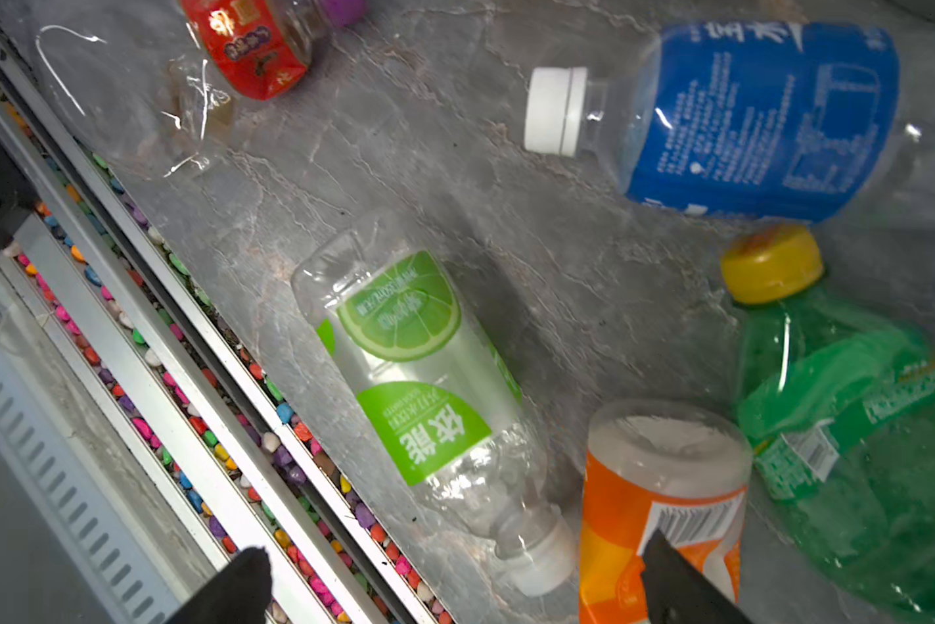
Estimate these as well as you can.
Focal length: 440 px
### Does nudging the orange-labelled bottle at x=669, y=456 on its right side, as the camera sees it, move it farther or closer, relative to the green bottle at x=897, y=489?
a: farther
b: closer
a: farther

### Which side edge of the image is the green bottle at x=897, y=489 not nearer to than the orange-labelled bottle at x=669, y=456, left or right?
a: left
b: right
a: left

